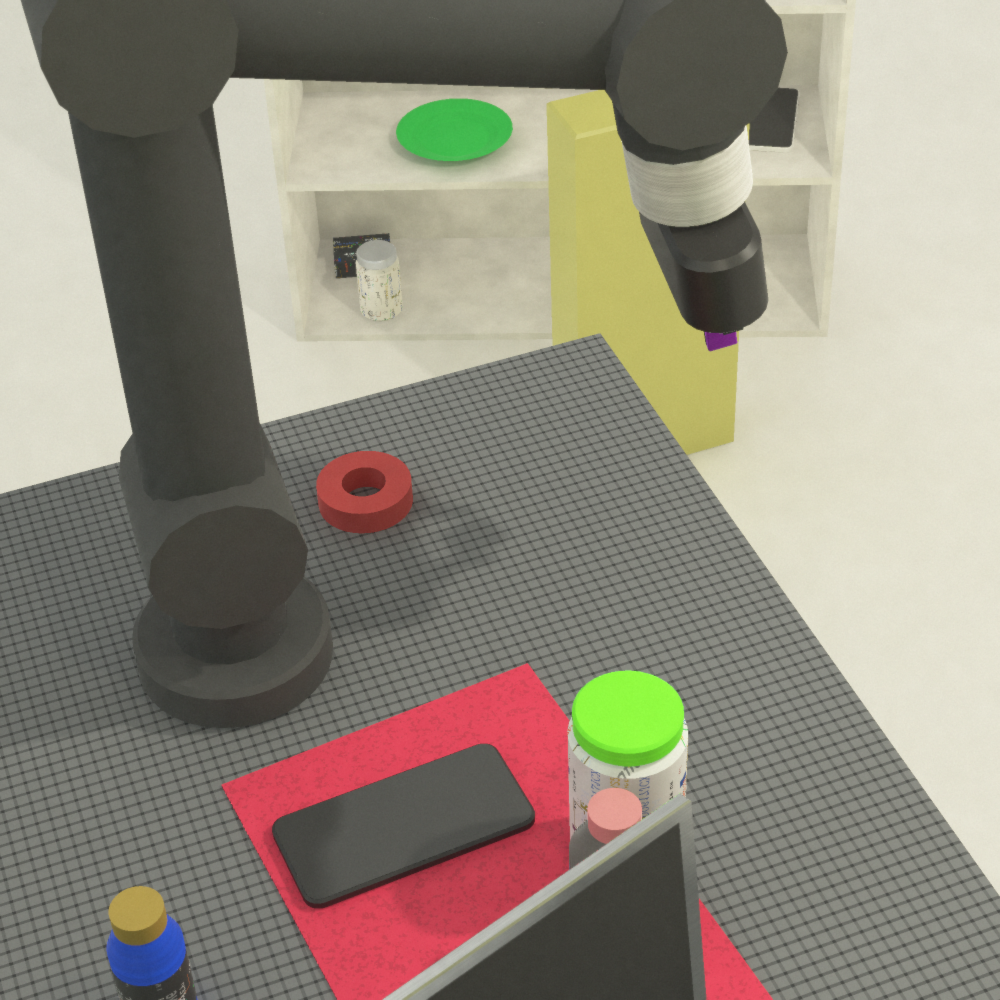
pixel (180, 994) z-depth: 117 centimeters
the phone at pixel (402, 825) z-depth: 129 centimeters
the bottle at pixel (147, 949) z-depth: 114 centimeters
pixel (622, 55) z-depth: 113 centimeters
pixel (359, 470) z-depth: 153 centimeters
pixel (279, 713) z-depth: 137 centimeters
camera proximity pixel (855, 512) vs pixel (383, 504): pixel (383, 504)
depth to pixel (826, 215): 294 centimeters
